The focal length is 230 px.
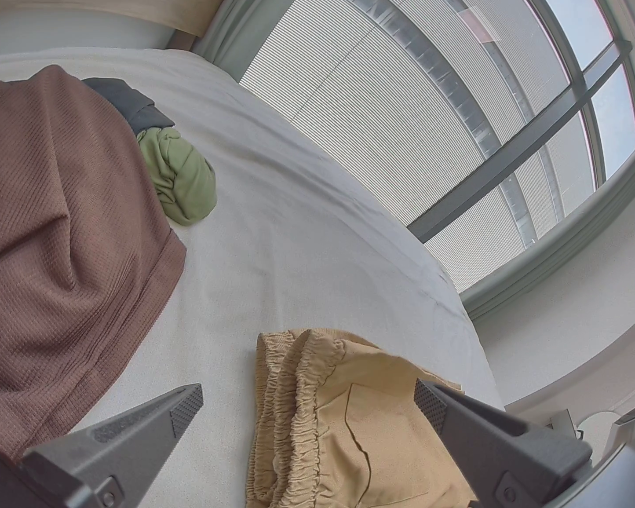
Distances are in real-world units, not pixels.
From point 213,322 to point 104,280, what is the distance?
0.314 ft

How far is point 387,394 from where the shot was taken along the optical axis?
0.226 metres

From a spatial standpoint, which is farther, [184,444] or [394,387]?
[394,387]

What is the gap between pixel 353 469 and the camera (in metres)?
0.126

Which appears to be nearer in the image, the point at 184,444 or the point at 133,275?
the point at 184,444

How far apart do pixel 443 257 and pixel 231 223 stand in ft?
5.236

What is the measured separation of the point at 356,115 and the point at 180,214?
1.141 metres

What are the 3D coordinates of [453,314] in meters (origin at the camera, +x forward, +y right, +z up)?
(0.855, 0.574, -0.243)

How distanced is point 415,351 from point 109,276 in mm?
470

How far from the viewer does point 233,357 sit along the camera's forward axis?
0.172 metres

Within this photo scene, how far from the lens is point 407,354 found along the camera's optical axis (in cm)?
37.1

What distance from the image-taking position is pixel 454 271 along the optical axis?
1586mm

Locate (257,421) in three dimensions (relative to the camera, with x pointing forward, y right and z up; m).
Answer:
(0.146, -0.046, -0.131)

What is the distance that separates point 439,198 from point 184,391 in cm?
161.3

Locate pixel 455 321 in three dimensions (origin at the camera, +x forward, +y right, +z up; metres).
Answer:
(0.804, 0.551, -0.258)

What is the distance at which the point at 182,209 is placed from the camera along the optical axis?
21.5cm

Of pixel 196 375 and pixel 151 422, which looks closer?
pixel 151 422

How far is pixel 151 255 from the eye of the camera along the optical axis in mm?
164

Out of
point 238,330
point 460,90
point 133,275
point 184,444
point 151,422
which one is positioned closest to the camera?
point 151,422

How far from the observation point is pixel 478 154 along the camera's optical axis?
119.0 centimetres

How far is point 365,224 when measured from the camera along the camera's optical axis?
667mm

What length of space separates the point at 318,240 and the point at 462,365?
1.907ft

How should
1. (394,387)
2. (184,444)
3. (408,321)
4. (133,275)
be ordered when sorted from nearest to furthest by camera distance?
1. (184,444)
2. (133,275)
3. (394,387)
4. (408,321)
